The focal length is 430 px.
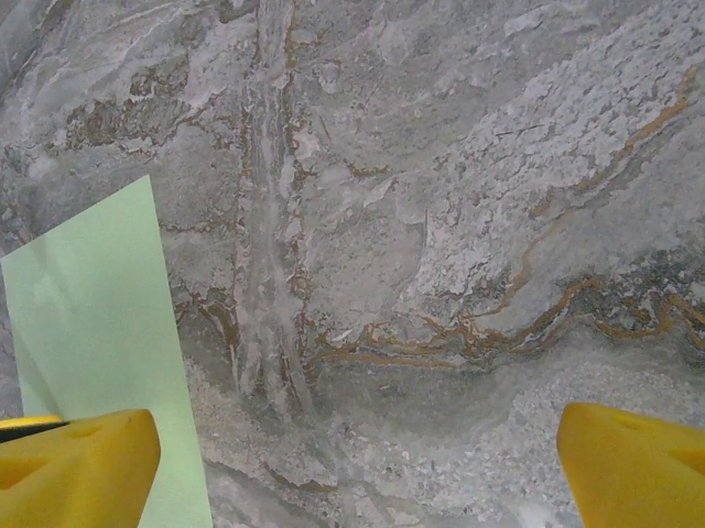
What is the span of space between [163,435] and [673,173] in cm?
25.6

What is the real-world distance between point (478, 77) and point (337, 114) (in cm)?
5.6

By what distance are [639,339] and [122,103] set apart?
0.27 m

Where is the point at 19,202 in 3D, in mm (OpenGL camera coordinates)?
(-246, 45, -313)

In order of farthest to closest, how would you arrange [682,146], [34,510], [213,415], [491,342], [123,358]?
[123,358]
[213,415]
[491,342]
[682,146]
[34,510]

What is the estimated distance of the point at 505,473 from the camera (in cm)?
14.2

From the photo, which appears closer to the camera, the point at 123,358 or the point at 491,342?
the point at 491,342

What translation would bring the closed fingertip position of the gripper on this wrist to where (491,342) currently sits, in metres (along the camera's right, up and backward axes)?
(0.045, 0.009, -0.050)

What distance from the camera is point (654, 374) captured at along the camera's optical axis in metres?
0.12

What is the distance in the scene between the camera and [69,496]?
68mm

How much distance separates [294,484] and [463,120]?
16.5 cm

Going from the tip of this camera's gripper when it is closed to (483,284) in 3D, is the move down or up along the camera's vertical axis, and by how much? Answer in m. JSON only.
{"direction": "up", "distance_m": 0.029}

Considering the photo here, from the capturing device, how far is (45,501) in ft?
0.20

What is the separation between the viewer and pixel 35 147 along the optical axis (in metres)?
0.30

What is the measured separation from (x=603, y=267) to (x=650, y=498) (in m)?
0.07

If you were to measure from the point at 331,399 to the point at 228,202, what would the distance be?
0.10 metres

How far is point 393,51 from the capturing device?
157 mm

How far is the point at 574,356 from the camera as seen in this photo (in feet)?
0.43

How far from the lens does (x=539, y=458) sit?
13.7cm

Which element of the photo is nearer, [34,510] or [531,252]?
[34,510]

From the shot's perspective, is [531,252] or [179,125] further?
[179,125]

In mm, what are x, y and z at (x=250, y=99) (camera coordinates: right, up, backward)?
(-47, 75, -194)

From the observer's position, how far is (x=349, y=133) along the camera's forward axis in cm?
16.8

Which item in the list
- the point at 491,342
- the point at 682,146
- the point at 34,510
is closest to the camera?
the point at 34,510

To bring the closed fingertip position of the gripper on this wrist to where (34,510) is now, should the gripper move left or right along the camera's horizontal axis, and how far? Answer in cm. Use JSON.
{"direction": "left", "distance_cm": 4.6}

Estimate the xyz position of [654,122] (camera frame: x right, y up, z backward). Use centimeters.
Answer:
(8.3, 3.9, -11.8)

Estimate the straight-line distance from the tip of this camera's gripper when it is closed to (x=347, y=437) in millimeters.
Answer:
88
